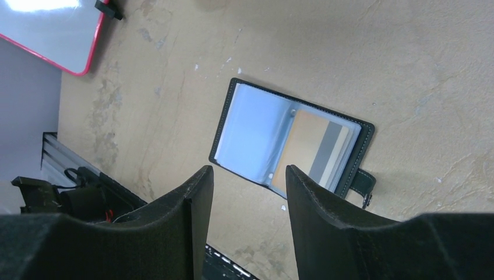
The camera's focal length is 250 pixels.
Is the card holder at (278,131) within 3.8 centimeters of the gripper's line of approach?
No.
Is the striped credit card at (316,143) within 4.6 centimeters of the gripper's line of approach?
No.
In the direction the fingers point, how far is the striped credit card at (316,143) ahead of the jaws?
0.069 meters.
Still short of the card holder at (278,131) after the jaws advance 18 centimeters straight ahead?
No.
